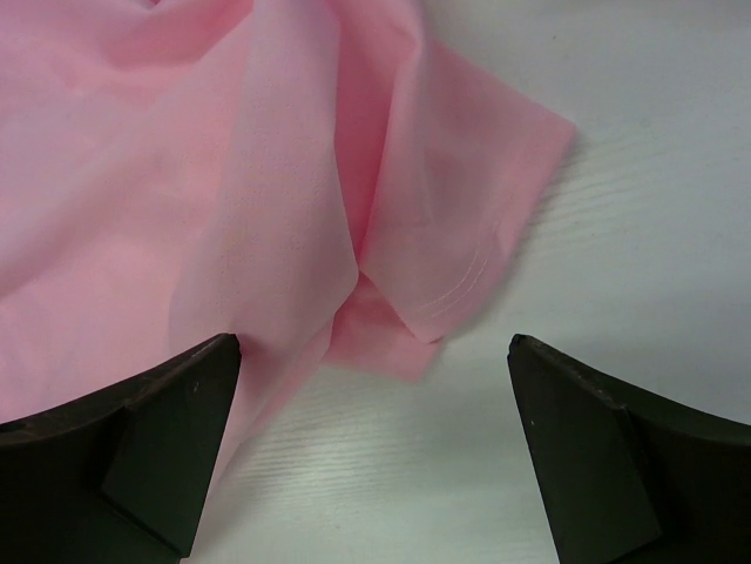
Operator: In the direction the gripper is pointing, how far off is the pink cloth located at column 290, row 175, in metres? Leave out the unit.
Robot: 0.033
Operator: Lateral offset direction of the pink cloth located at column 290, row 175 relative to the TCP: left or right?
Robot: left
